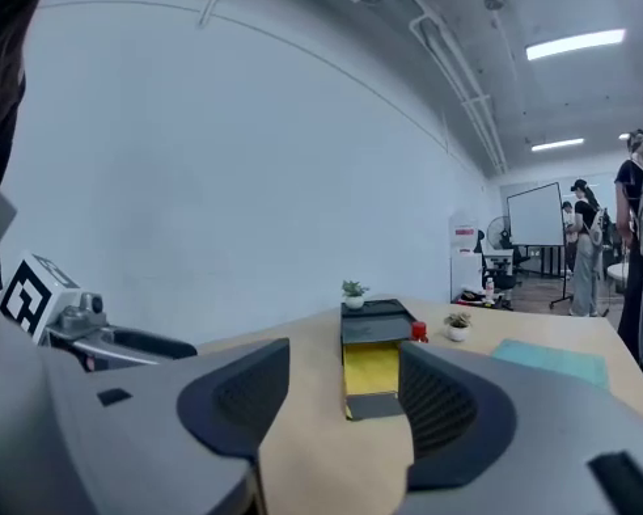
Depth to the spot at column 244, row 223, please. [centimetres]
Roughly 69.8 cm from the viewpoint.

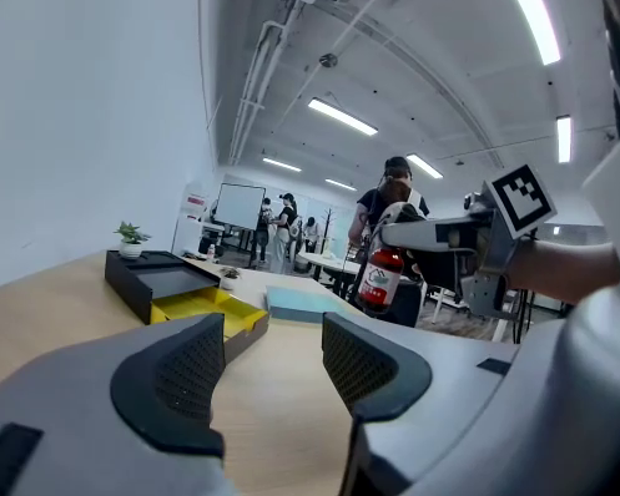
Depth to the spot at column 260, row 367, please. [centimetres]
Roughly 30.8 cm from the viewpoint.

